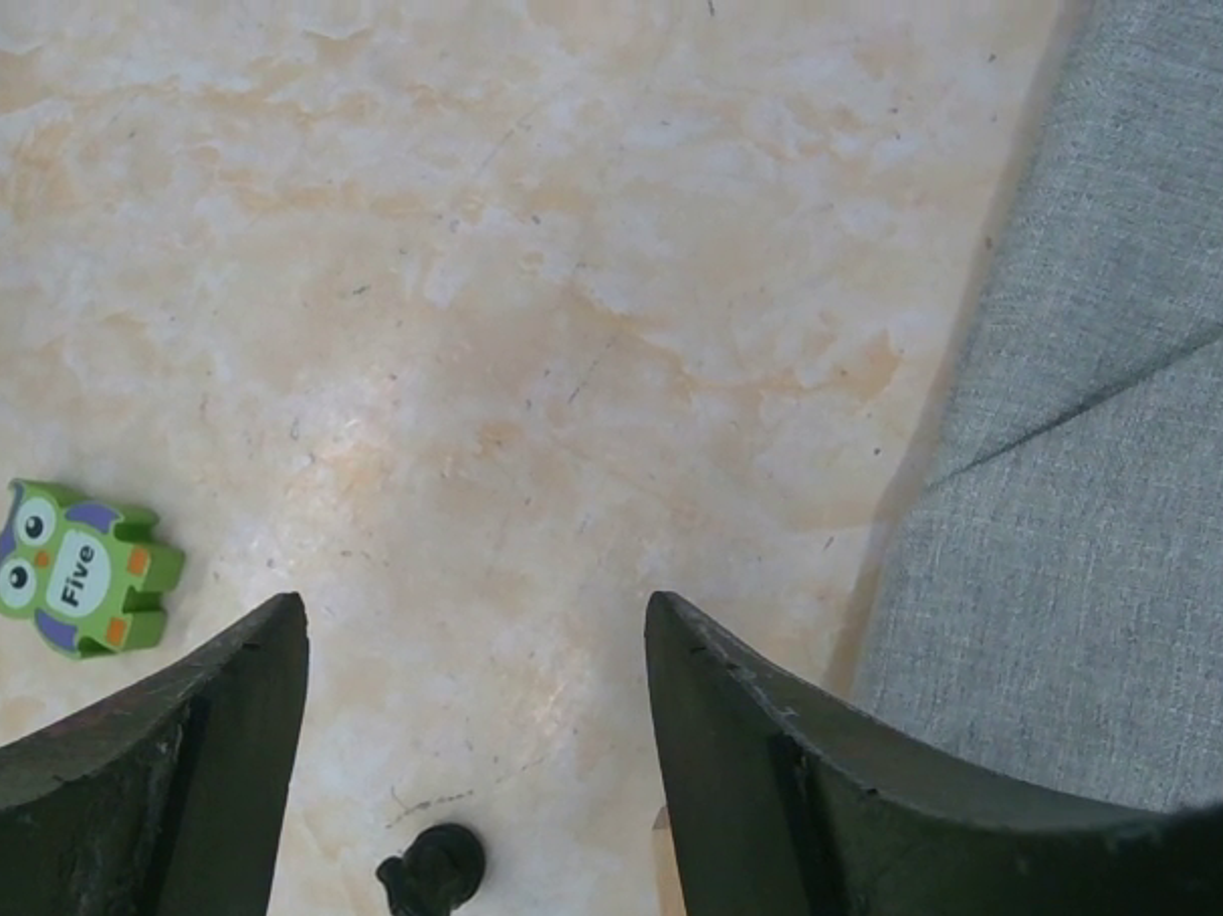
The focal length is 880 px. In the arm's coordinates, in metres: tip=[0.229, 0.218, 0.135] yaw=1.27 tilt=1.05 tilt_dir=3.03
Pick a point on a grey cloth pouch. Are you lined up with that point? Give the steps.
Grey cloth pouch: at (1094, 553)
Spot straight below the gripper: (603, 616)
Offset right in the picture ≈ 0.123 m
Offset up in the picture ≈ 0.014 m
Picture right, in the arm's axes = (cos(yaw), sin(yaw)) = (cos(1.27), sin(1.27)) = (0.296, 0.955)
Picture up, in the arm's axes = (-sin(yaw), cos(yaw)) = (-0.955, 0.296)
Move = offset right × picture right + offset up × picture up = 0.123 × (0.296, 0.955) + 0.014 × (-0.955, 0.296) = (0.023, 0.122) m
Goal = tip + move = (0.229, 0.218) + (0.023, 0.122) = (0.252, 0.340) m
Distance to move = √(0.023² + 0.122²) = 0.124 m
Lined up (within 0.02 m)? 0.124 ≥ 0.02, so no
